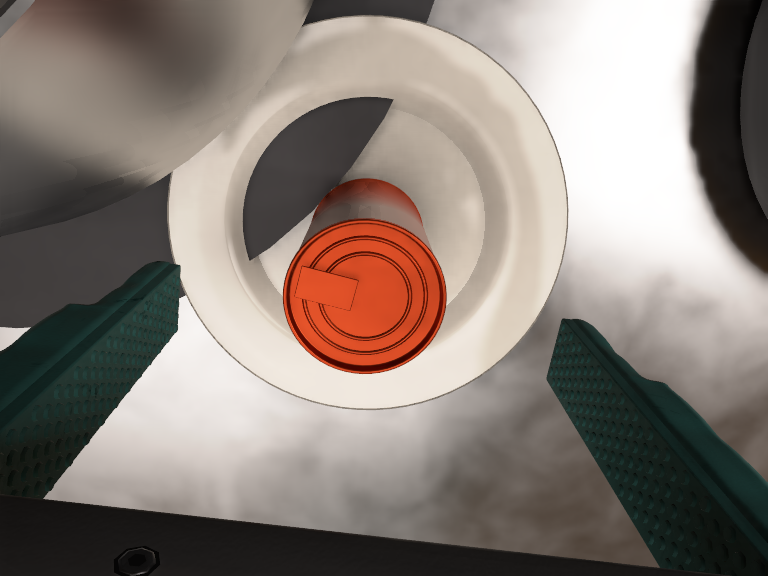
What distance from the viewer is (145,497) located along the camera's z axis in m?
0.443

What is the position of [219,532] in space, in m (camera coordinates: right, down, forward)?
(-0.020, 0.029, 0.072)

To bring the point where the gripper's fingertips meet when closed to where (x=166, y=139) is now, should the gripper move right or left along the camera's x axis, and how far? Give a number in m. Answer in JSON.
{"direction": "left", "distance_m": 0.081}

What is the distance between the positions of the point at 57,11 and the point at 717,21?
1.198 ft

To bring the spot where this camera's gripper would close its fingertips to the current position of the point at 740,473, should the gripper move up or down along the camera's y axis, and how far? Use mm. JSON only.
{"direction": "down", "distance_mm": 26}

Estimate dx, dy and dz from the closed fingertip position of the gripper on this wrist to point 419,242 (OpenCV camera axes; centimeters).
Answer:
(1.9, -3.0, 3.4)

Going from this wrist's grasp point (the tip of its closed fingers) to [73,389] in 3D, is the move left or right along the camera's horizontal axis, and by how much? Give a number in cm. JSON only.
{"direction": "left", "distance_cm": 6.0}

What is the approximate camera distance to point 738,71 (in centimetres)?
35.9

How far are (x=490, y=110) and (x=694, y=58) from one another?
0.416 feet

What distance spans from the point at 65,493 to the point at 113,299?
0.353m

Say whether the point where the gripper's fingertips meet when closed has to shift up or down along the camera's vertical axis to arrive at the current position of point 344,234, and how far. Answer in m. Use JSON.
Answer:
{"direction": "up", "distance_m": 0.034}

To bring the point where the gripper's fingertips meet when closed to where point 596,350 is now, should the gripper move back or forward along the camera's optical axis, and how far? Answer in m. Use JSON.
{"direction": "back", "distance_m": 0.025}

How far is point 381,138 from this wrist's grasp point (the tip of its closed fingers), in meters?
0.185

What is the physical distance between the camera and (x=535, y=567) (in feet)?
0.246

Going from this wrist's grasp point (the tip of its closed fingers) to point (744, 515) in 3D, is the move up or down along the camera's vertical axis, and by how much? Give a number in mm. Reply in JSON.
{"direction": "down", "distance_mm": 30}

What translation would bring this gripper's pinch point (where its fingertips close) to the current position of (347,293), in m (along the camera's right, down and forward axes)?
(-0.010, -0.010, 0.042)

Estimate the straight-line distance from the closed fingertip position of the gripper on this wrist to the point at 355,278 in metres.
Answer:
0.046

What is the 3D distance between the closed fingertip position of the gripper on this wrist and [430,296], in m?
0.052

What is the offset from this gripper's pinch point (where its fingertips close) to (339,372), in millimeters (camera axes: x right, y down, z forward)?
(-24, 43, 188)

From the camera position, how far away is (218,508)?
44.7 centimetres
